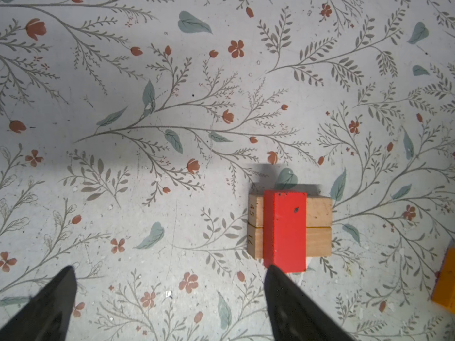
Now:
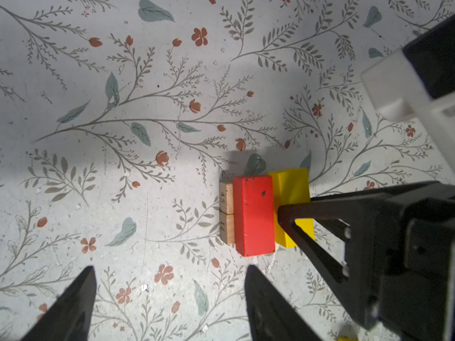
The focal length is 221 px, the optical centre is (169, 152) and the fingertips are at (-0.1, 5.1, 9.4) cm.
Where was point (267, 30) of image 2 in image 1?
[304, 44]
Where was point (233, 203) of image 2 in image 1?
[263, 216]
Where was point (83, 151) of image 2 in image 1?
[118, 154]
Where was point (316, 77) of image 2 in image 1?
[354, 93]
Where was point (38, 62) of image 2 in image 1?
[83, 68]
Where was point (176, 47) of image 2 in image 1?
[212, 58]
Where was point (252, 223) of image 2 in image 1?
[283, 239]
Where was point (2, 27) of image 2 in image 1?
[53, 35]
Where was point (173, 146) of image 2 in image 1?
[205, 155]
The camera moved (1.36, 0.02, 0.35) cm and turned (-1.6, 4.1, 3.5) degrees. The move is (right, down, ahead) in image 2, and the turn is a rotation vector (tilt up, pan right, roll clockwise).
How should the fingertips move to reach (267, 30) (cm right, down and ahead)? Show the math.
In image 1: (304, 44)
Lens distortion: small, but non-square pixels can throw off triangulation
Depth ≈ 22.0 cm
Right of the camera ≈ 9.7 cm
Down from the camera ≈ -11.4 cm
Offset = (right, down, depth) - fingertips = (9.7, -11.4, 22.0) - (-0.1, 5.1, 9.4) = (9.8, -16.5, 12.6) cm
Would closing now pinch that exact spot? no
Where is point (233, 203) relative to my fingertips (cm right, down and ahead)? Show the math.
In image 1: (263, 216)
Lens distortion: small
Without the rotation = (263, 216) rotated by (1.6, -4.1, -3.5) degrees = (248, 203)
Parallax in x = 248 - 233 = 15 px
Pixels from centre = 248 - 169 = 79 px
Depth = (focal length · move right - pixels from centre · move ahead) / parallax = (221 · 1.36 - 79 · 0.35) / 15 = (300.56 - 27.65) / 15 = 272.91 / 15 = 18.2 cm
Right of the camera ≈ 5.3 cm
Down from the camera ≈ 3.9 cm
Offset = (right, down, depth) - fingertips = (5.3, 3.9, 18.2) - (-0.1, 5.1, 9.4) = (5.4, -1.2, 8.8) cm
Would closing now pinch that exact spot? no
